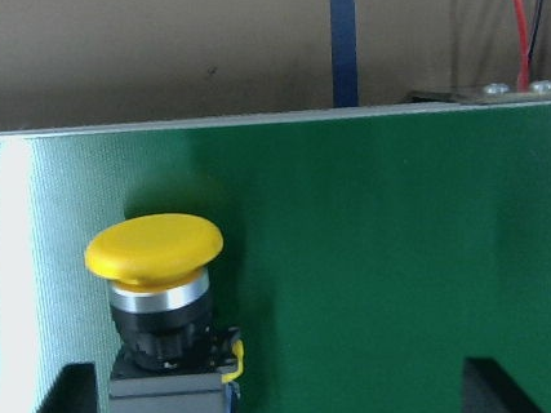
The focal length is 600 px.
Pointing the fingers straight at the yellow button calls for a shift of 0.035 m left and 0.030 m up.
The forward offset of the yellow button from the gripper's fingertips along the gripper's axis is 0.011 m.
